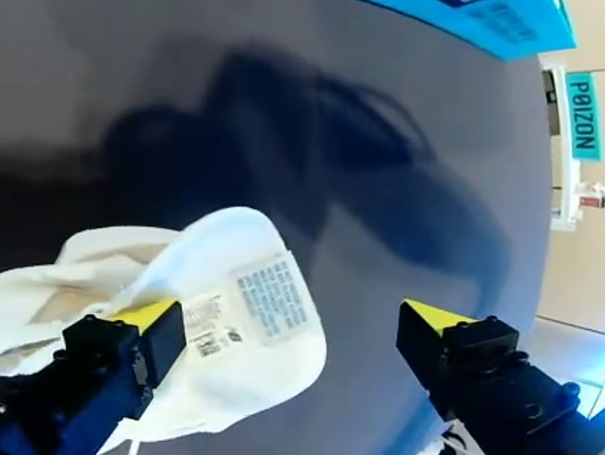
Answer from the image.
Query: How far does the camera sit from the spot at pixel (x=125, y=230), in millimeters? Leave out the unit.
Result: 131
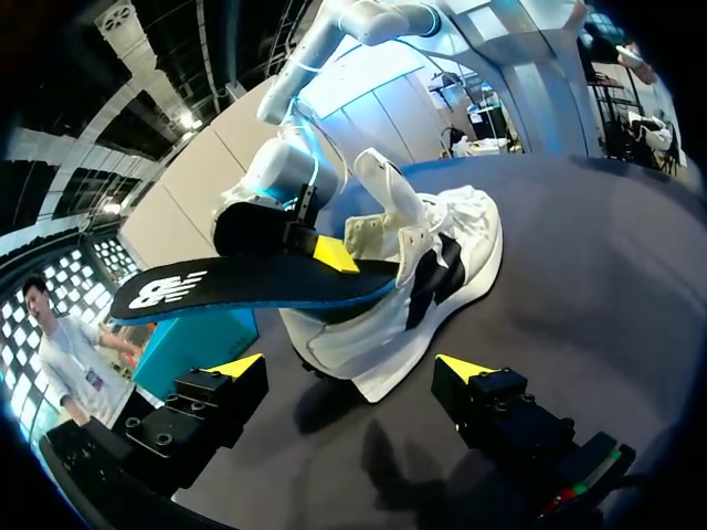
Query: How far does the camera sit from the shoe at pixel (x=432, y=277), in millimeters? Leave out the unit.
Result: 191
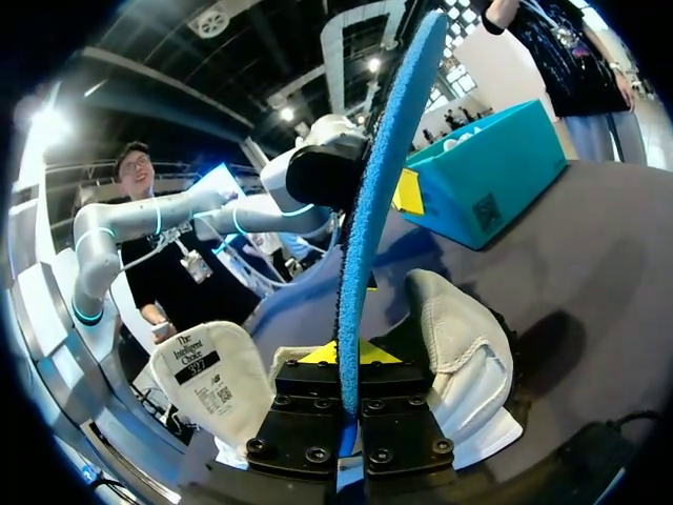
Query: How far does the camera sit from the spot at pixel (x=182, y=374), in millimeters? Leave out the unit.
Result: 90
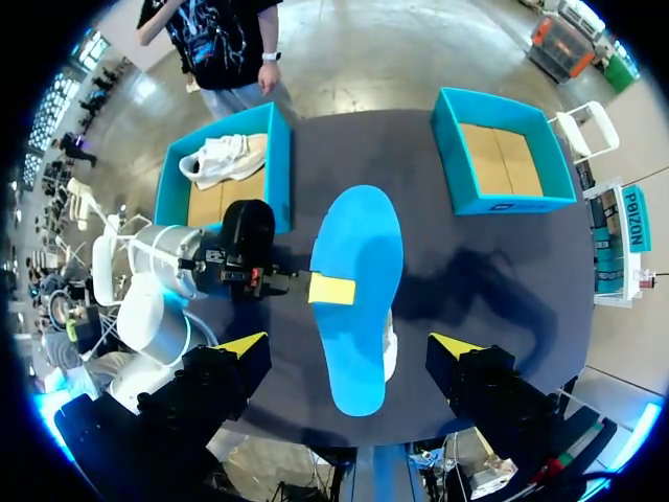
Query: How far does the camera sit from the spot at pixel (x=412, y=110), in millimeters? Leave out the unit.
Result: 525
